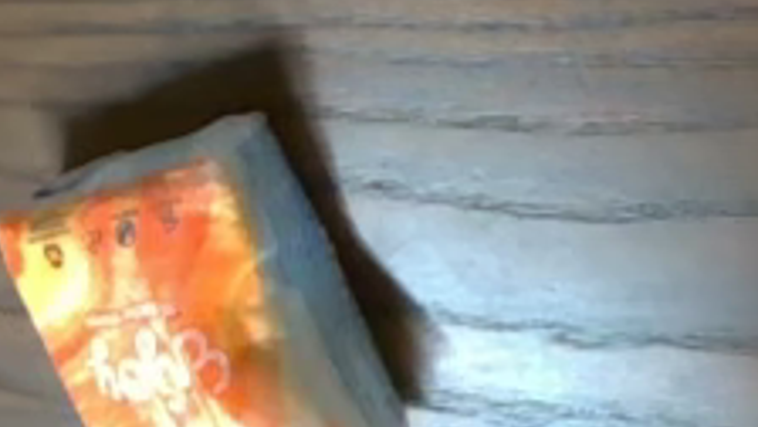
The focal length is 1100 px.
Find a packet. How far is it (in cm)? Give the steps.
Location: (167, 249)
Endpoints: (76, 409), (344, 286)
Span in pixels = sqrt((344 - 76)^2 + (409 - 286)^2) = 295 px
Actual span ≈ 5.4 cm
Distance = focal length * actual span / span in pixels = 1100 * 5.4 / 295 = 20.1 cm
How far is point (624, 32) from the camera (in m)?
0.19
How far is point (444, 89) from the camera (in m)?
0.20
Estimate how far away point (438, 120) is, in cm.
20.1
